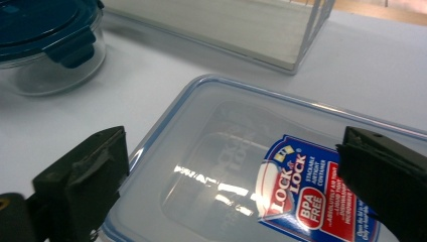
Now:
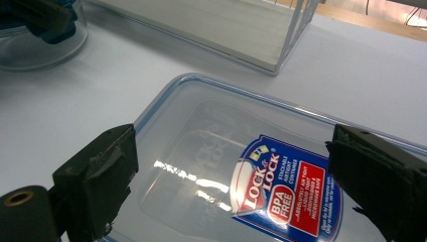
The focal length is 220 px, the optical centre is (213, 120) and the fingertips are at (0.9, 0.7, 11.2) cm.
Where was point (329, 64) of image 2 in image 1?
[351, 59]
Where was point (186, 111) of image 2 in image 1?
[206, 113]
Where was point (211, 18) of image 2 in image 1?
[226, 20]
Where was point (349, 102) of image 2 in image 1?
[375, 97]
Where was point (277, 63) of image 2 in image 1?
[295, 61]
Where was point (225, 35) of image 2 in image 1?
[240, 36]
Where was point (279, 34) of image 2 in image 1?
[296, 32]
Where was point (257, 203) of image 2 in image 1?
[284, 206]
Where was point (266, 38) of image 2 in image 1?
[282, 37]
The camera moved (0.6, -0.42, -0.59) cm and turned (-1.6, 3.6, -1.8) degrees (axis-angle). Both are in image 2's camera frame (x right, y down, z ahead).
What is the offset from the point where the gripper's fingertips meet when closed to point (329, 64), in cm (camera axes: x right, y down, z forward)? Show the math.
Same point in image 1: (351, 59)
Lens distortion: small
Corrected for the turn = (351, 59) rotated by (1.6, -3.6, 1.8) degrees = (335, 59)
Disparity in x = 335 - 329 = 6 px, too small to triangulate
Depth ≈ 28.8 cm
Right of the camera ≈ 15.4 cm
Down from the camera ≈ -7.5 cm
Offset = (right, down, depth) - fingertips = (15.4, -7.5, 28.8) - (0.9, 0.7, 11.2) = (14.5, -8.2, 17.6) cm
Would closing now pinch that exact spot? no
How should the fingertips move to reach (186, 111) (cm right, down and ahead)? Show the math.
Same point in image 1: (206, 113)
Lens distortion: small
Corrected for the turn = (206, 113) rotated by (1.6, -3.6, 1.8) degrees = (192, 106)
Disparity in x = 192 - 186 = 6 px, too small to triangulate
Depth ≈ 23.4 cm
Right of the camera = (x - centre x) * depth / focal length = (186 - 213) * 23.4 / 220 = -2.9 cm
Down from the camera = (y - centre y) * depth / focal length = (111 - 120) * 23.4 / 220 = -1.0 cm
Offset = (right, down, depth) - fingertips = (-2.9, -1.0, 23.4) - (0.9, 0.7, 11.2) = (-3.8, -1.7, 12.2) cm
Would closing now pinch that exact spot? no
